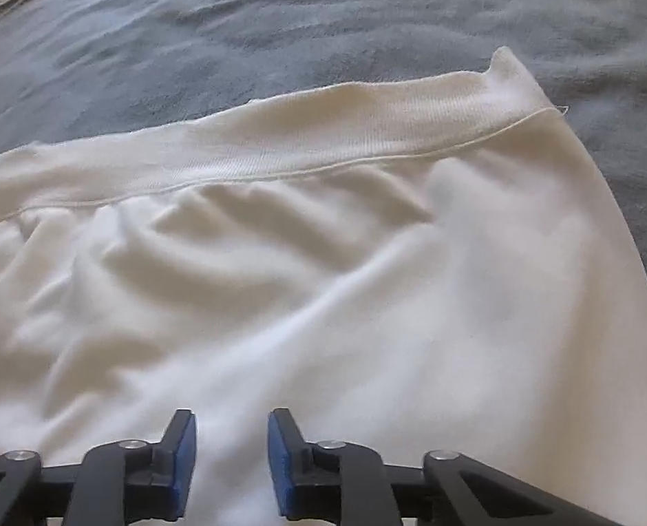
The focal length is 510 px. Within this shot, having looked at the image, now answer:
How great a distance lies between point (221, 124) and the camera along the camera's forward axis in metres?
0.283

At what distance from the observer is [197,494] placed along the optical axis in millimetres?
163

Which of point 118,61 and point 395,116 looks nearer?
point 395,116

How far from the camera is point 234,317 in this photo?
0.211 meters

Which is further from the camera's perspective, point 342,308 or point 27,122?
point 27,122

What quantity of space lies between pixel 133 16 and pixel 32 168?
0.870 ft

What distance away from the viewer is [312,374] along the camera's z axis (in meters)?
0.186

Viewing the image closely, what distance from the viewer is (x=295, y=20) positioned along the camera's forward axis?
38.4 cm

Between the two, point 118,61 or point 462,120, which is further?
point 118,61

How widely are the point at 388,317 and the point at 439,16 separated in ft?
0.858

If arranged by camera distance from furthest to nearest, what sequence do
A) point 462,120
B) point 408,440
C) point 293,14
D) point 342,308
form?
point 293,14
point 462,120
point 342,308
point 408,440

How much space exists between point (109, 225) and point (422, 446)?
191 millimetres

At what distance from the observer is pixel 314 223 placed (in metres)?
0.230

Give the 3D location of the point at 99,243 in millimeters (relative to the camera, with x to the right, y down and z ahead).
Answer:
(-114, -11, 246)

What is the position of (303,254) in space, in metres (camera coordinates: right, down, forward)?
(-0.009, -0.004, 0.223)

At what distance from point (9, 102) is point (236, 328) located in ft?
1.396

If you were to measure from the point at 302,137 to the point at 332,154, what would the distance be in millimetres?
22

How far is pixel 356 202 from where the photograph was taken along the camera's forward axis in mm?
231

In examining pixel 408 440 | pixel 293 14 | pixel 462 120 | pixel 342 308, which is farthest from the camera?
pixel 293 14

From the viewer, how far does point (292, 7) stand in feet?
1.307

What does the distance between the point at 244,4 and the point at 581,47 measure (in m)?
0.291

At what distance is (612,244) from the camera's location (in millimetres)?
185

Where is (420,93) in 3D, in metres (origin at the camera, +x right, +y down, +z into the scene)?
(0.053, -0.090, 0.262)
